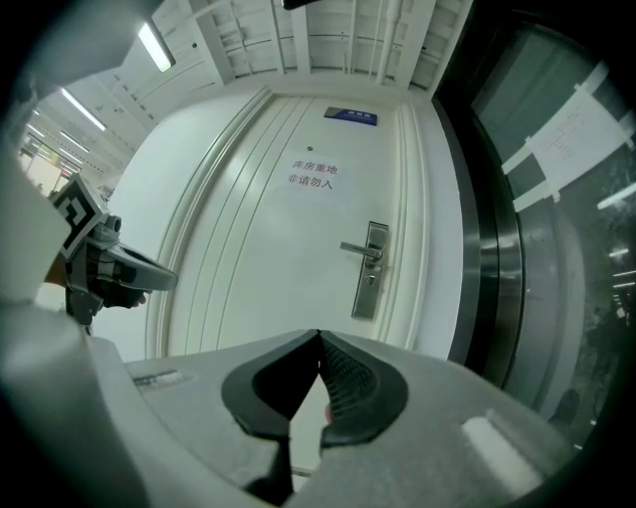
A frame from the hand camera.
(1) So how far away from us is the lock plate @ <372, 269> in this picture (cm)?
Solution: 47.4 centimetres.
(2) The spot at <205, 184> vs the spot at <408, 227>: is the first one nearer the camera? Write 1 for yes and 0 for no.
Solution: 0
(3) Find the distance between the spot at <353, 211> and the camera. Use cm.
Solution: 52.8 centimetres.
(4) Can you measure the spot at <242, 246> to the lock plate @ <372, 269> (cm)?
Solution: 46.5 centimetres.
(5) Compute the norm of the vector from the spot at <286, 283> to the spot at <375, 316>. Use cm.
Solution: 30.6 centimetres.
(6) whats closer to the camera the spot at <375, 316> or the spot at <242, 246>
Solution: The spot at <375, 316>.
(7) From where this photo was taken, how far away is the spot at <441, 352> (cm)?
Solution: 37.2 centimetres.
